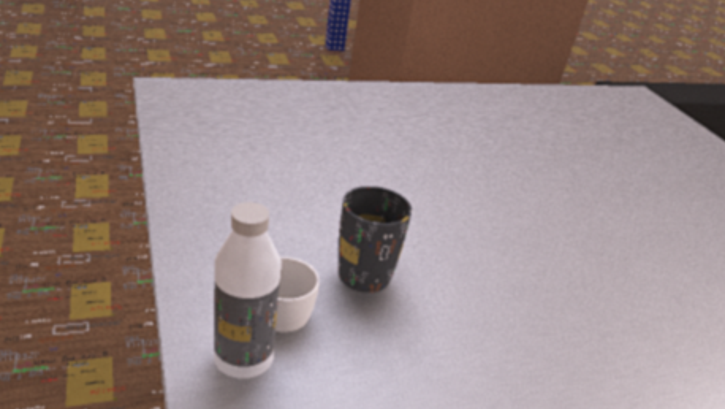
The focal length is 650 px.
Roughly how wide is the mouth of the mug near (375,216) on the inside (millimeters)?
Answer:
~68 millimetres
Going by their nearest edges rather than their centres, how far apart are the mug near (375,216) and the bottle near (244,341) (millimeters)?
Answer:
~119 millimetres
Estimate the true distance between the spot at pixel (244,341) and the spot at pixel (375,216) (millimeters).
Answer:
~235 millimetres
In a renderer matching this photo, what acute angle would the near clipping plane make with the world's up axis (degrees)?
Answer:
~32 deg
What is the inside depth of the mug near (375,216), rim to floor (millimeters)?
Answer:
~89 millimetres
